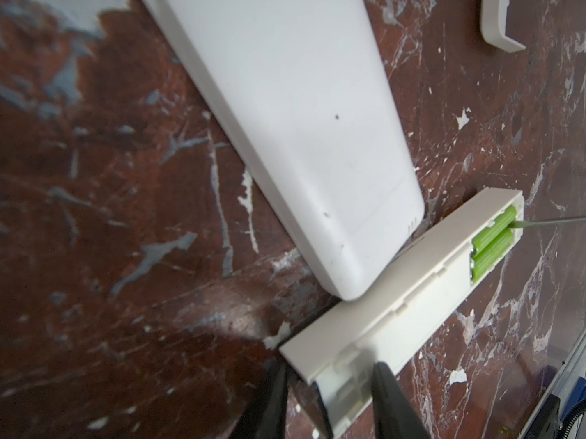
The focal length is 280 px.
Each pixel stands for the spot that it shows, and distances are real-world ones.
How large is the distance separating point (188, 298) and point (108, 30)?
0.205 ft

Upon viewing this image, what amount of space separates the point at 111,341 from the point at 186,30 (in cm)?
7.0

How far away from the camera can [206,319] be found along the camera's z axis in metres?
0.086

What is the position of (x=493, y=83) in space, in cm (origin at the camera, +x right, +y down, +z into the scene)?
(12.2, -7.7, 15.3)

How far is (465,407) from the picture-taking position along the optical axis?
0.619 feet

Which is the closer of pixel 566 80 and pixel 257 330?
pixel 257 330

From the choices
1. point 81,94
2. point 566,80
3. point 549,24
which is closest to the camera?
point 81,94

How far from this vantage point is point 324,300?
0.107m

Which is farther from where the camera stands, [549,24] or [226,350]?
[549,24]

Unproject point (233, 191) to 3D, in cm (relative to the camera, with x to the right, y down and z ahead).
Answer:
(-1.7, -0.8, 8.5)

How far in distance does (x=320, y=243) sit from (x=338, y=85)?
43mm

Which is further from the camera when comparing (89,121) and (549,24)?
(549,24)

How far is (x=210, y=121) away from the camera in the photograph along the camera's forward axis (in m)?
0.079

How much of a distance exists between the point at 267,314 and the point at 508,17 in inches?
8.22

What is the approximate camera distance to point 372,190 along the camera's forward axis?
0.088 metres

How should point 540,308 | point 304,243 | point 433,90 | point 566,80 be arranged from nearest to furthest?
1. point 304,243
2. point 433,90
3. point 566,80
4. point 540,308

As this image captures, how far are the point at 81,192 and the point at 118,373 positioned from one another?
43mm

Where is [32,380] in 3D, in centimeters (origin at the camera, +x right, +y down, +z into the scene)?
(-5.6, 3.3, 6.9)

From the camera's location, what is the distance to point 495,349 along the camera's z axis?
0.205 meters

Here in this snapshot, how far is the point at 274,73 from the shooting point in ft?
0.223

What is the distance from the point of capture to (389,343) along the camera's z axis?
0.308 ft

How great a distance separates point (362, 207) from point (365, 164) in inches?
0.51

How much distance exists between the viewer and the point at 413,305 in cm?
9.8
